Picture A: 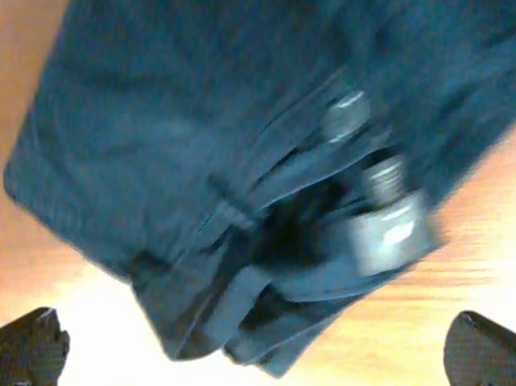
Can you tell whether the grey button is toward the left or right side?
right
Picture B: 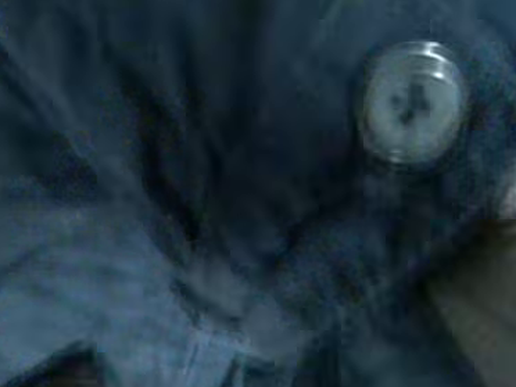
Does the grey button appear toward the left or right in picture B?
right
